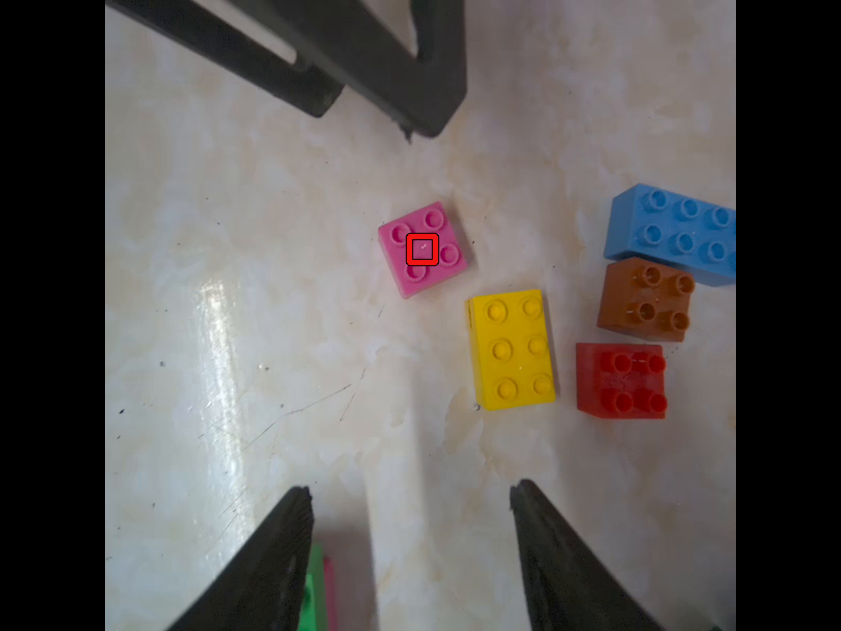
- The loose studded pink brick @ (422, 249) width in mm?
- around 34 mm
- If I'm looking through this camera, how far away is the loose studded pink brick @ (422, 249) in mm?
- around 160 mm
